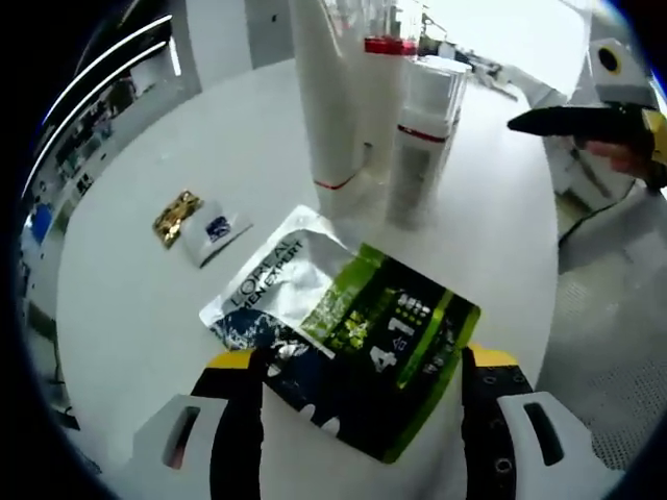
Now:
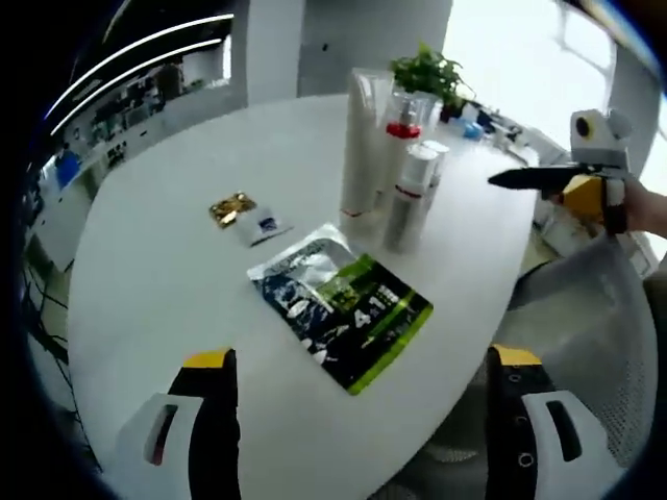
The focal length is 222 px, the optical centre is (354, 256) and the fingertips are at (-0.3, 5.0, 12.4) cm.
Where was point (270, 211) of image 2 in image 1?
[219, 207]
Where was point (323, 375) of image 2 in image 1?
[342, 448]
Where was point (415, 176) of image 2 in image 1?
[434, 107]
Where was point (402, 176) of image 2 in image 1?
[411, 110]
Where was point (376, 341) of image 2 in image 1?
[411, 385]
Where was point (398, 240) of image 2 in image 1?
[411, 211]
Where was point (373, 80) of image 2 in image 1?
out of view
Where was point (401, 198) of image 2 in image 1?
[414, 145]
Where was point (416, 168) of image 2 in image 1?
[433, 93]
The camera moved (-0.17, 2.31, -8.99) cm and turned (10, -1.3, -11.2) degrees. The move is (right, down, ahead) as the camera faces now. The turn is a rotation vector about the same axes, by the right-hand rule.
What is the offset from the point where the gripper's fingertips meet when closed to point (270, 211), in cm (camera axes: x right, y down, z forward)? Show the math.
In image 1: (219, 207)
Lens distortion: too large to triangulate
Depth by eye ≈ 28.3 cm
Right of the camera ≈ -11.5 cm
Down from the camera ≈ -6.2 cm
Offset = (right, down, depth) - fingertips = (-11.5, -6.2, 28.3) - (-0.3, 5.0, 12.4) = (-11.2, -11.2, 15.9) cm
Between the fingers? no
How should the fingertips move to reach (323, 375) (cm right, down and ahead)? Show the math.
In image 1: (342, 448)
Lens distortion: too large to triangulate
Depth by eye ≈ 16.0 cm
Right of the camera ≈ -2.5 cm
Down from the camera ≈ 9.6 cm
Offset = (right, down, depth) - fingertips = (-2.5, 9.6, 16.0) - (-0.3, 5.0, 12.4) = (-2.2, 4.6, 3.6) cm
Between the fingers? no
